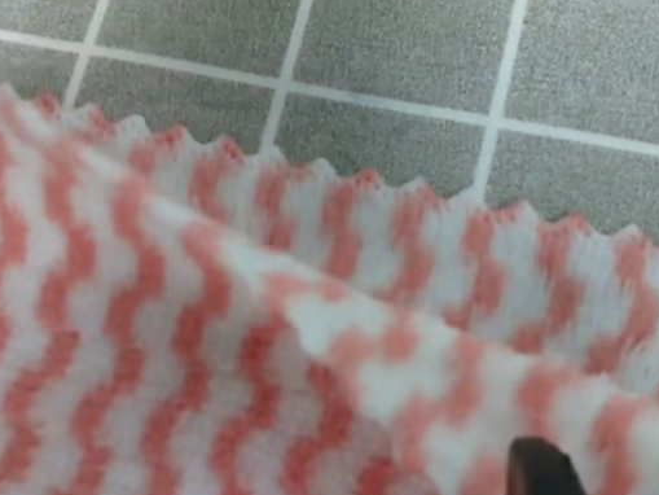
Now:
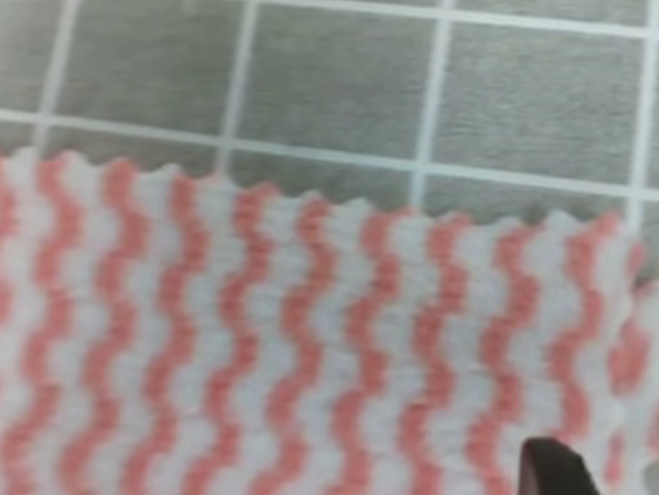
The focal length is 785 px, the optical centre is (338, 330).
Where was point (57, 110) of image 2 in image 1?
[102, 40]
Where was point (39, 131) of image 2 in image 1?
[80, 61]
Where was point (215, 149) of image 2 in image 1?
[270, 91]
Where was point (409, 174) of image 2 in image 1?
[481, 129]
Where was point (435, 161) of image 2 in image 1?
[510, 116]
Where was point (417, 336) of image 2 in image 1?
[483, 301]
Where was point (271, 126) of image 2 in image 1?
[333, 70]
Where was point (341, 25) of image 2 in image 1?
out of view
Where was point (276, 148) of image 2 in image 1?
[337, 93]
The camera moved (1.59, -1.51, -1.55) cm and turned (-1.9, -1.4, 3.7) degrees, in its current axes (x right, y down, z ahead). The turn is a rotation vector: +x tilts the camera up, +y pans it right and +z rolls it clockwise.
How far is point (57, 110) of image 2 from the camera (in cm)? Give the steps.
Match in image 1: (102, 40)
Lens distortion: small
Corrected for the turn = (102, 40) rotated by (1.9, 1.4, -3.7) degrees = (101, 28)
Parallax in y = 28 - 110 = -82 px
Pixels from centre = 28 - 330 = -302 px
Depth = (focal length × move down - pixels from centre × move ahead) / parallax = (785 × (-1.51) - (-302) × (-1.55)) / (-82) = (-1185.35 - 468.1) / (-82) = -1653.45 / (-82) = 20.2 cm
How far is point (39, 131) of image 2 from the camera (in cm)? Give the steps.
Match in image 1: (80, 61)
Lens distortion: small
Corrected for the turn = (80, 61) rotated by (1.9, 1.4, -3.7) degrees = (81, 51)
Parallax in y = 51 - 131 = -80 px
Pixels from centre = 51 - 330 = -279 px
Depth = (focal length × move down - pixels from centre × move ahead) / parallax = (785 × (-1.51) - (-279) × (-1.55)) / (-80) = (-1185.35 - 432.45) / (-80) = -1617.8 / (-80) = 20.2 cm
